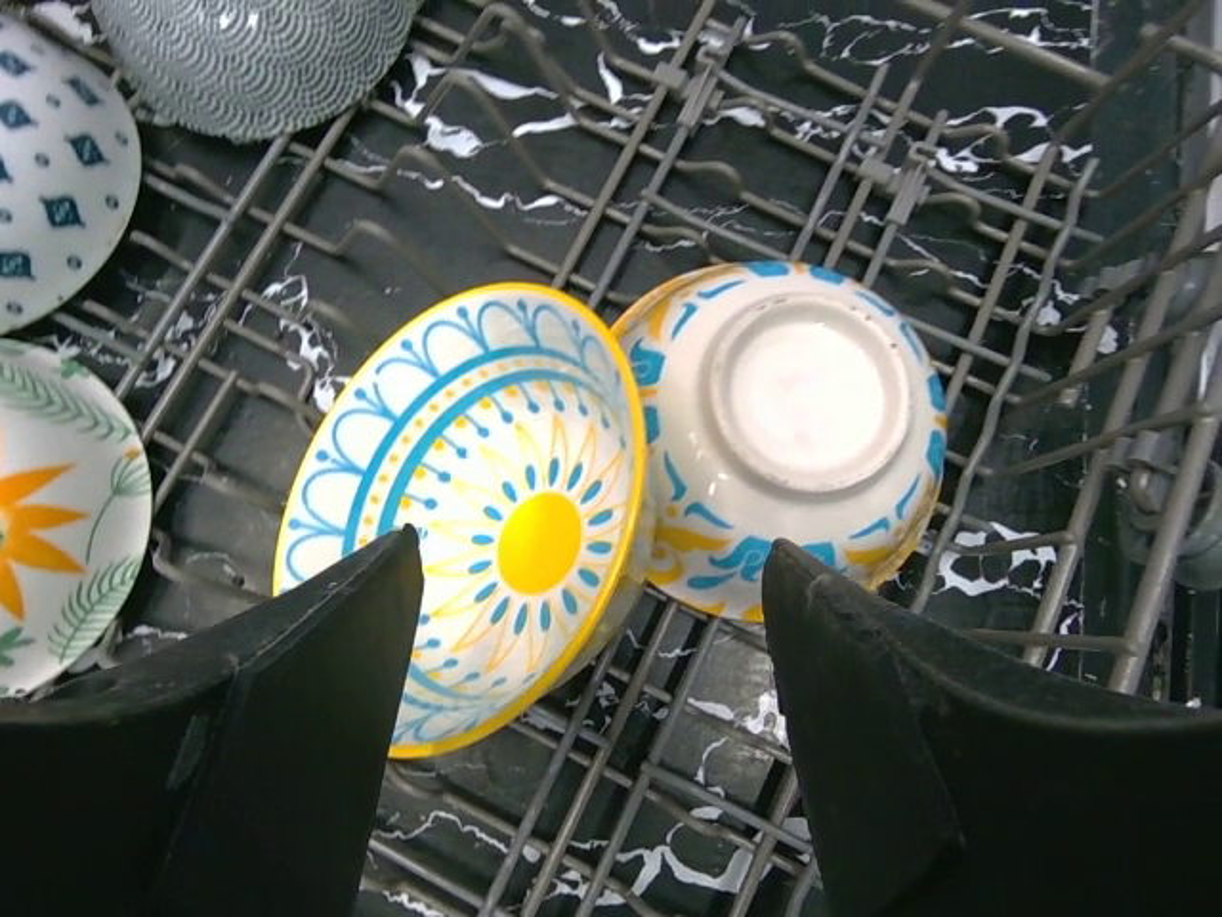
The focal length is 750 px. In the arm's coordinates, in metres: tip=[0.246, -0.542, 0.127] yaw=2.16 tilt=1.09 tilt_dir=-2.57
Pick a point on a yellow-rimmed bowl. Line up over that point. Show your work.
Yellow-rimmed bowl: at (489, 430)
Where the gripper would land: (583, 578)
Error right in the image ≈ -0.029 m
Error up in the image ≈ 0.046 m
Image right, in the arm's axes = (cos(yaw), sin(yaw)) = (cos(2.16), sin(2.16)) = (-0.556, 0.831)
Image up, in the arm's axes = (-sin(yaw), cos(yaw)) = (-0.831, -0.556)
Move = error right × image right + error up × image up = -0.029 × (-0.556, 0.831) + 0.046 × (-0.831, -0.556) = (-0.022, -0.050) m
Target = tip + move = (0.246, -0.542) + (-0.022, -0.050) = (0.224, -0.592) m
Length of the move = √((-0.022)² + (-0.050)²) = 0.055 m
Lined up to begin with (within 0.02 m)? 0.055 ≥ 0.02, so no
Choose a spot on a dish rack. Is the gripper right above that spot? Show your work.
Dish rack: at (707, 132)
Where the gripper would land: (583, 578)
Error right in the image ≈ 0.046 m
Error up in the image ≈ 0.171 m
Image right, in the arm's axes = (cos(yaw), sin(yaw)) = (cos(2.16), sin(2.16)) = (-0.556, 0.831)
Image up, in the arm's axes = (-sin(yaw), cos(yaw)) = (-0.831, -0.556)
Move = error right × image right + error up × image up = 0.046 × (-0.556, 0.831) + 0.171 × (-0.831, -0.556) = (-0.168, -0.057) m
Target = tip + move = (0.246, -0.542) + (-0.168, -0.057) = (0.078, -0.599) m
Length of the move = √((-0.168)² + (-0.057)²) = 0.177 m
Lined up (within 0.02 m)? 0.177 ≥ 0.02, so no
